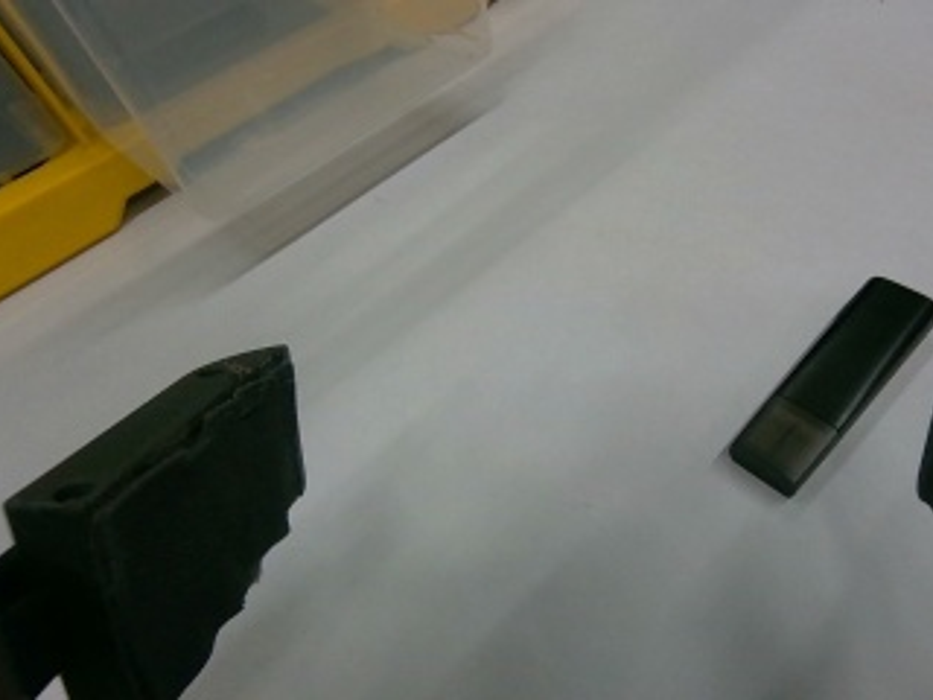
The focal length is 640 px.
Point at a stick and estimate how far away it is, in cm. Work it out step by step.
Location: (835, 389)
Edges: (805, 357), (866, 407)
Apparent size = √((866 - 805)² + (407 - 357)²) = 79 px
Physical size ≈ 1.7 cm
Distance from the camera = focal length · physical size / apparent size = 640 · 1.7 / 79 = 13.8 cm
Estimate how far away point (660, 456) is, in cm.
14.4
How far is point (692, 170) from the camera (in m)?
0.21
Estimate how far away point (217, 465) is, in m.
0.07
